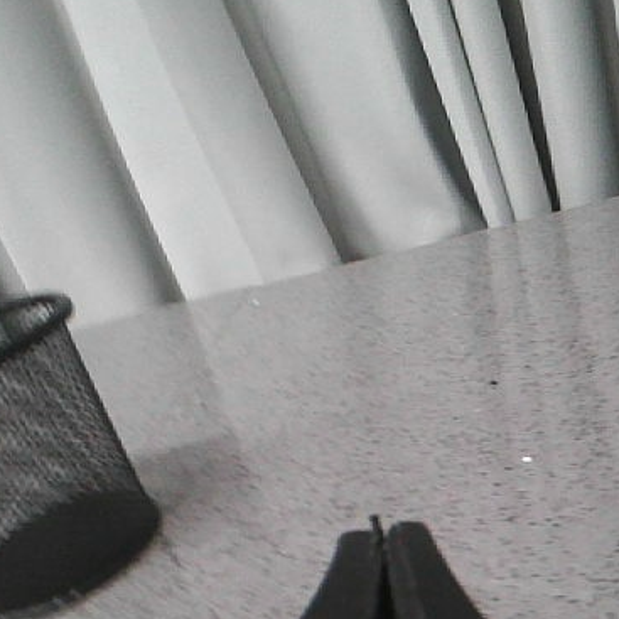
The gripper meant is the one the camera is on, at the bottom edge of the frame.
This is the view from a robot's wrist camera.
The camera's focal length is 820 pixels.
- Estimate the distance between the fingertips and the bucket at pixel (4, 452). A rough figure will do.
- The gap is 8 in.
